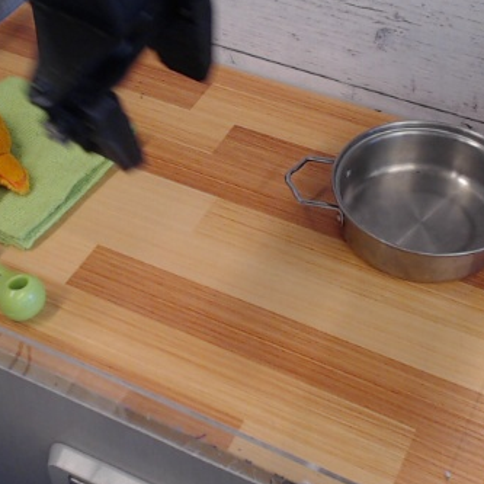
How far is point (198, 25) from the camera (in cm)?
36.1
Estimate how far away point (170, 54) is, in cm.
39.1
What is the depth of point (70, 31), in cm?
32.4
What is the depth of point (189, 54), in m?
0.382
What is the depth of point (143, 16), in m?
0.324
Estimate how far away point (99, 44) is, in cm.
31.9
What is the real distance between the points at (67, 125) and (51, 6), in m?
0.045
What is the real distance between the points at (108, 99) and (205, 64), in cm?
7.0
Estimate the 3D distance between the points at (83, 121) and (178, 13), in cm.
6.4
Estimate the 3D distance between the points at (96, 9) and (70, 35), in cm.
1.7
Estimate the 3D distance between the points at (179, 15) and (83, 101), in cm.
6.4
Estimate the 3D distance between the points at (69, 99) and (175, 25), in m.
0.071
